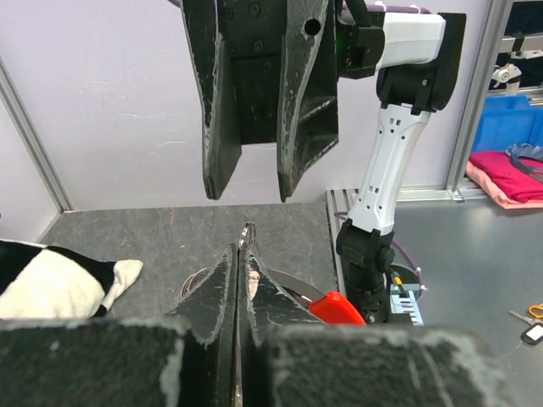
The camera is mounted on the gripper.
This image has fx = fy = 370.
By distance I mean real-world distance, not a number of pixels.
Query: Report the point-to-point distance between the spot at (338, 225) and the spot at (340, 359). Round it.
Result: Approximately 82 centimeters
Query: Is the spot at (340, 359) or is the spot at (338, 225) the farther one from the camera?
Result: The spot at (338, 225)
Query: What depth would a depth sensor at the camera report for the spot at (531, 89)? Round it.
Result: Approximately 125 centimeters
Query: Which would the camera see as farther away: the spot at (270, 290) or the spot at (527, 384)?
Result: The spot at (527, 384)
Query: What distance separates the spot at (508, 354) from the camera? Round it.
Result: Approximately 57 centimeters
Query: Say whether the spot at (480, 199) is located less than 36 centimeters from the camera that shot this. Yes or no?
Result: No
